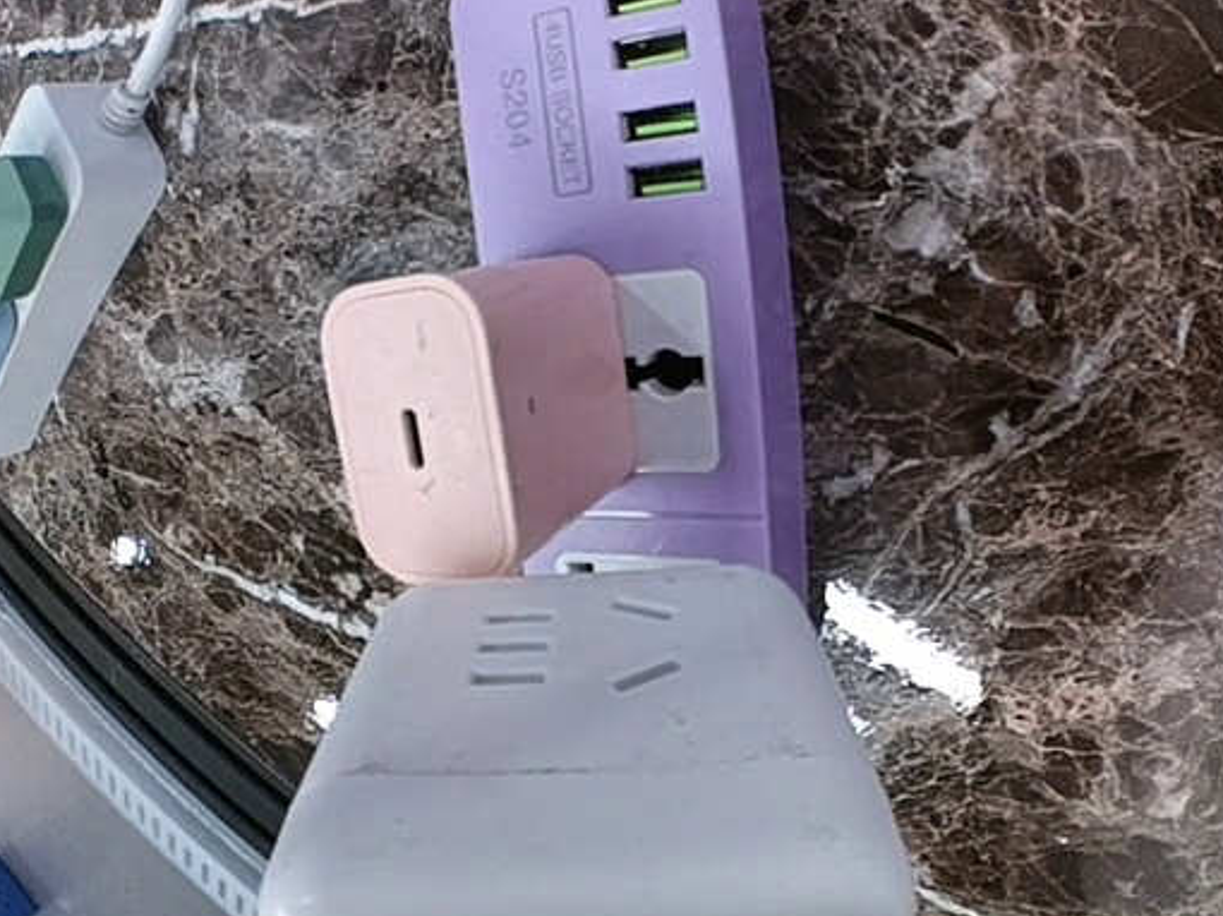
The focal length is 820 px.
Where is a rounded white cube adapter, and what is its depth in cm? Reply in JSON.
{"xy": [588, 847], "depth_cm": 6.0}
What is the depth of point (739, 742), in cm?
7.2
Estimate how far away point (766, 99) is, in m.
0.129
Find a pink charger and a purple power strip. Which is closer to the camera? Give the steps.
Pink charger: at (483, 413), depth ~ 9.9 cm
Purple power strip: at (545, 8), depth ~ 12.0 cm
Comparison: 9.9 < 12.0
Closer to the camera: pink charger
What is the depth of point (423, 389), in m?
0.101
